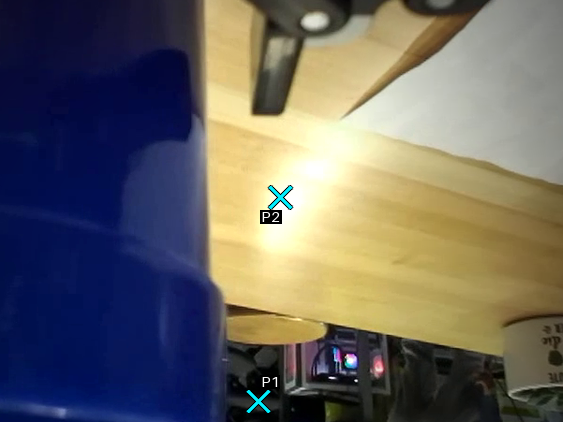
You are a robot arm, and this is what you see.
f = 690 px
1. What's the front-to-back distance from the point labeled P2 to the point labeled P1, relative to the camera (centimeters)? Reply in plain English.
The point labeled P1 sits deeper in the scene than the point labeled P2, by 428.4 centimeters.
